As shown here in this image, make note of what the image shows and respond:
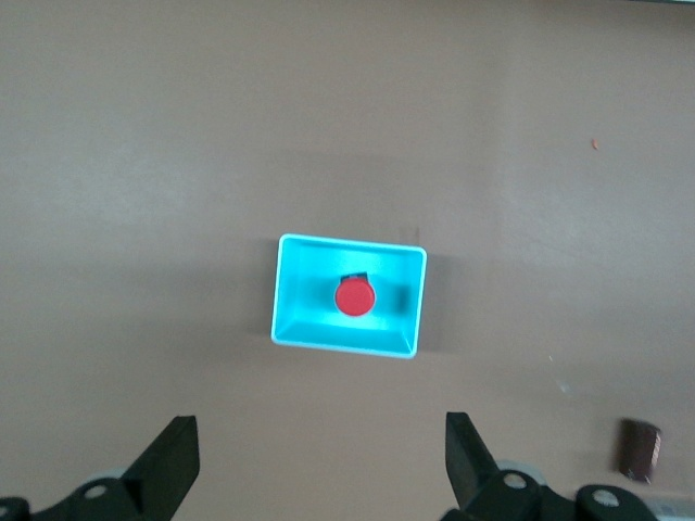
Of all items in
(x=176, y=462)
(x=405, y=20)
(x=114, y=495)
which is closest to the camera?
(x=114, y=495)

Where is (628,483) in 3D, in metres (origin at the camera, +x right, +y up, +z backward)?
(0.323, -0.254, -0.486)

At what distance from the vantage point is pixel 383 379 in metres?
0.488

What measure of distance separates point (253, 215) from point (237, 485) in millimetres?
325

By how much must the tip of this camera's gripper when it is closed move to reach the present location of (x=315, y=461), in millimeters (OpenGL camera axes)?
(-32, -172, -334)

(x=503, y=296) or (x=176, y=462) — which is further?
(x=503, y=296)

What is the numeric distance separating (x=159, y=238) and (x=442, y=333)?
344 mm

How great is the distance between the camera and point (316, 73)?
463mm

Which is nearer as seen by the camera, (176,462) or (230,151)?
(176,462)

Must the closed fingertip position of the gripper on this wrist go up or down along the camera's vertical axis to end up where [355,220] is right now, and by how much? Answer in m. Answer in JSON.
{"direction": "up", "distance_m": 0.112}

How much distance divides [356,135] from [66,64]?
0.339m

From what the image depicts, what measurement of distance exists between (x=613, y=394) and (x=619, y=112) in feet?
1.036

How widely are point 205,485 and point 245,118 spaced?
0.437 m

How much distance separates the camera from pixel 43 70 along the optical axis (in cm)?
47.4

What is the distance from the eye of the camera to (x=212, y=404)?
498mm

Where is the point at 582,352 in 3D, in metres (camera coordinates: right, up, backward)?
(0.264, -0.099, -0.476)

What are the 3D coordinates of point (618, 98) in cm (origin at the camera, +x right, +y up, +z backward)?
(29.0, 18.1, -45.2)

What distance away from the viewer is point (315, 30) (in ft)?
1.505

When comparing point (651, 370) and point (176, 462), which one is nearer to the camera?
point (176, 462)

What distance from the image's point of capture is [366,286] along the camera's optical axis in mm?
410

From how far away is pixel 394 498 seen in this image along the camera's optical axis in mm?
498

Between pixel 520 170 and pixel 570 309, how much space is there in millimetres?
166

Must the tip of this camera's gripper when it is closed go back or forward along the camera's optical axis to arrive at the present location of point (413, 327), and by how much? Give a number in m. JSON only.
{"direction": "forward", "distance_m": 0.254}

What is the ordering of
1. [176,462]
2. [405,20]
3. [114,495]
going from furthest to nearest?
[405,20] → [176,462] → [114,495]

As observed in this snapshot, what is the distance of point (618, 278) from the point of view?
0.468m

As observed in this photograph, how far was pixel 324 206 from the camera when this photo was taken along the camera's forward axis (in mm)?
474

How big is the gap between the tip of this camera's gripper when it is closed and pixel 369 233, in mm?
327
